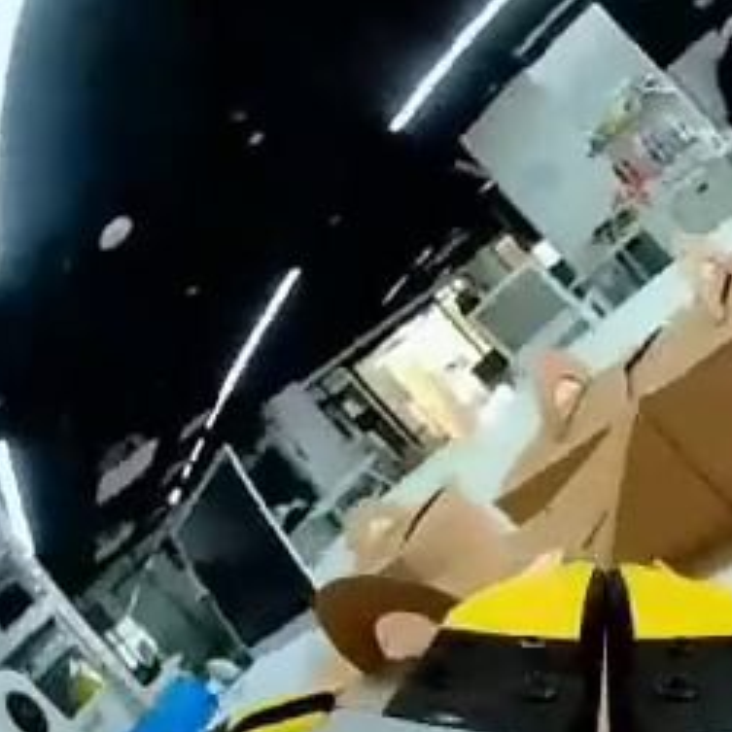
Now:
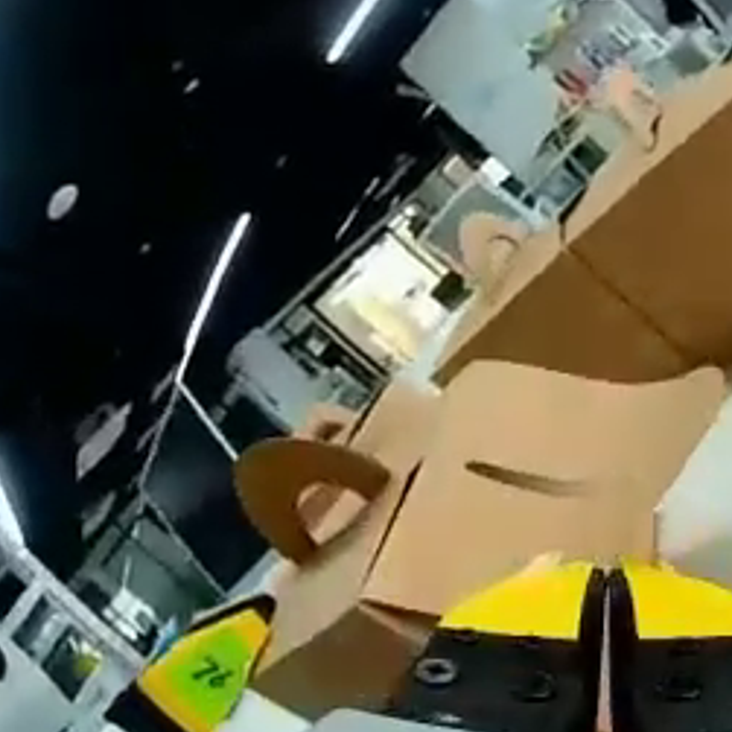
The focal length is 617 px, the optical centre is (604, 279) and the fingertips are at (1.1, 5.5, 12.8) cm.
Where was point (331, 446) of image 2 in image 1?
[408, 577]
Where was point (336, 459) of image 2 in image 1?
[414, 591]
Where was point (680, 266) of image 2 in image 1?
out of view
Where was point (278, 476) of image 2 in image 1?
[358, 601]
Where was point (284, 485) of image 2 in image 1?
[362, 609]
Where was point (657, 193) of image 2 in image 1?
[723, 362]
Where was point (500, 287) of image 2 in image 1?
[567, 427]
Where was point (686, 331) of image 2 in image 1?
out of view
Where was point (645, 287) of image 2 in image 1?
[701, 441]
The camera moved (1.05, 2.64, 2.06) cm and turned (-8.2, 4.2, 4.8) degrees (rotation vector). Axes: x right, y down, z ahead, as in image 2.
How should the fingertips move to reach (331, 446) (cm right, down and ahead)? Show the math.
In image 1: (408, 577)
Lens distortion: too large to triangulate
Estimated depth ≈ 16.4 cm
Right of the camera ≈ -8.0 cm
Down from the camera ≈ 4.9 cm
From the fingertips = (right, down, depth) − fingertips = (-8.0, 4.9, 16.4) − (1.1, 5.5, 12.8) = (-9.1, -0.6, 3.6) cm
If I closed now, would that point be between the fingertips? no
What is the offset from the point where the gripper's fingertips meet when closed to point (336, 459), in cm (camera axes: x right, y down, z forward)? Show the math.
In image 1: (414, 591)
Lens distortion: too large to triangulate
Estimated depth ≈ 16.5 cm
Right of the camera ≈ -7.9 cm
Down from the camera ≈ 5.3 cm
From the fingertips = (right, down, depth) − fingertips = (-7.9, 5.3, 16.5) − (1.1, 5.5, 12.8) = (-9.0, -0.2, 3.7) cm
If I closed now, would that point be between the fingertips? no
